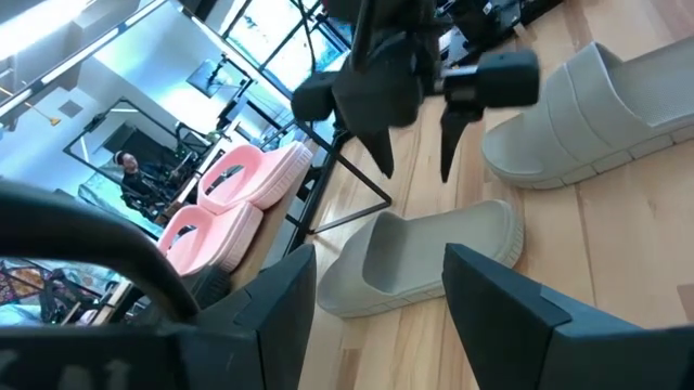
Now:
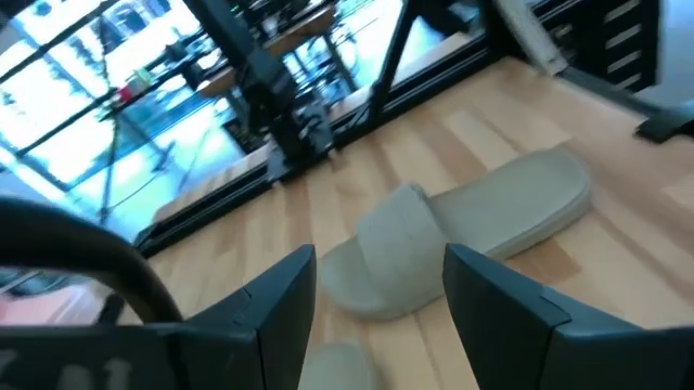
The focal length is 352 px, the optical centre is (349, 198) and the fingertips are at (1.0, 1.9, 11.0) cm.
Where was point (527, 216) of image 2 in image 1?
out of view
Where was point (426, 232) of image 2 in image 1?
[598, 98]
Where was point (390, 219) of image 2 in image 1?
[565, 86]
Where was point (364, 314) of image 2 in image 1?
[522, 183]
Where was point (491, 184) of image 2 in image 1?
out of view
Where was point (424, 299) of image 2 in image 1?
[587, 172]
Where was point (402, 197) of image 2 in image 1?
[582, 60]
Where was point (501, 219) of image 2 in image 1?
out of view
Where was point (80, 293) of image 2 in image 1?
[298, 147]
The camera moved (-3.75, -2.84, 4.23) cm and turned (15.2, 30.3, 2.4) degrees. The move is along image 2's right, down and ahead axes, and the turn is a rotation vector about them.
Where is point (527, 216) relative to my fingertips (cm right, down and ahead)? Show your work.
Same point in image 1: out of view, so can't triangulate
Estimated depth ≈ 29.4 cm
Right of the camera = (x - centre x) * depth / focal length = (527 - 349) * 29.4 / 352 = 14.9 cm
Down from the camera = (y - centre y) * depth / focal length = (216 - 198) * 29.4 / 352 = 1.5 cm
From the fingertips = (right, down, depth) - fingertips = (14.9, 1.5, 29.4) - (1.0, 1.9, 11.0) = (13.9, -0.4, 18.4) cm
Between the fingers? no
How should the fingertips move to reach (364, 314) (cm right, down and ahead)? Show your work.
Same point in image 1: (522, 183)
Lens distortion: small
Without the rotation = (522, 183) rotated by (-15.2, -30.3, -2.4) degrees = (325, 274)
Parallax in y = 274 - 314 = -40 px
Pixels from centre = 274 - 198 = 76 px
Depth = (focal length * move down - pixels from centre * move ahead) / parallax = (352 * (-2.84) - 76 * 4.23) / (-40) = (-999.68 - 321.48) / (-40) = -1321.16 / (-40) = 33.0 cm
Right of the camera ≈ 1.5 cm
Down from the camera ≈ 11.0 cm
From the fingertips = (right, down, depth) - fingertips = (1.5, 11.0, 33.0) - (1.0, 1.9, 11.0) = (0.5, 9.1, 22.0) cm
Between the fingers? no
